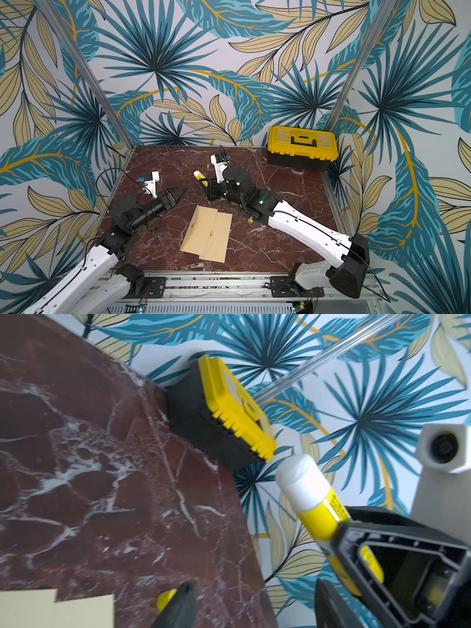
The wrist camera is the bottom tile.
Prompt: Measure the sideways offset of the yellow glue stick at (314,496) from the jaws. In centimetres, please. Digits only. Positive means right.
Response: 3.1

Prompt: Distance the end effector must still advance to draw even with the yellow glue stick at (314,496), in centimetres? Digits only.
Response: 4.0

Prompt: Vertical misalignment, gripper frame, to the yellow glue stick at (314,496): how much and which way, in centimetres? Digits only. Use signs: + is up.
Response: 1.3

